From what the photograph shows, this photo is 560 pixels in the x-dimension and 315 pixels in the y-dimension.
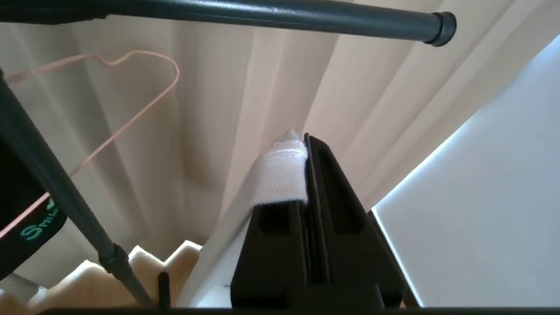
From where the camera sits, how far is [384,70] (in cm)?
62.3

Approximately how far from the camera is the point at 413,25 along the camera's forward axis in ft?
0.657

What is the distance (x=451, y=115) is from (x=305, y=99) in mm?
544

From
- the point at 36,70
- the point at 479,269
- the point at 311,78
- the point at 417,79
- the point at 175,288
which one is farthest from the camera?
the point at 175,288

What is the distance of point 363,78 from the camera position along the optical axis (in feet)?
2.056

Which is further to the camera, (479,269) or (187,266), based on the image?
(187,266)

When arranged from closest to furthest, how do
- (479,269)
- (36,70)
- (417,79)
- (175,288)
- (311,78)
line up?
(36,70) < (311,78) < (417,79) < (479,269) < (175,288)

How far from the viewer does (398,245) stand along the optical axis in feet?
4.371

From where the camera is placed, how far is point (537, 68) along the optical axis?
75.4 centimetres

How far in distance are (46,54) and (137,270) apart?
98.0 cm

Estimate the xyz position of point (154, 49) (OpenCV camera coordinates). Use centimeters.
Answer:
(-20.5, -18.0, 47.1)

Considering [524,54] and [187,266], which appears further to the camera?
[187,266]

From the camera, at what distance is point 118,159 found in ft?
1.918

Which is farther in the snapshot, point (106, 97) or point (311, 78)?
point (311, 78)

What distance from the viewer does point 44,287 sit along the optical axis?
1004mm

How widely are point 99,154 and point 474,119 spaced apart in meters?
1.082

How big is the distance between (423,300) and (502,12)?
1.137 meters

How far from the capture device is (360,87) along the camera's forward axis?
0.649 m

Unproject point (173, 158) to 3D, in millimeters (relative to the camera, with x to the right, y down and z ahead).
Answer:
(-267, 3, 730)

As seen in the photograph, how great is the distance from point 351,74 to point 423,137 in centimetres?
49.9

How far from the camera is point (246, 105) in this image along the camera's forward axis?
0.603 m

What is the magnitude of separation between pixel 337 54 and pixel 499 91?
0.608 meters

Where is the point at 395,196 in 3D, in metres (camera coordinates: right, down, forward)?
(0.541, 0.179, 1.315)
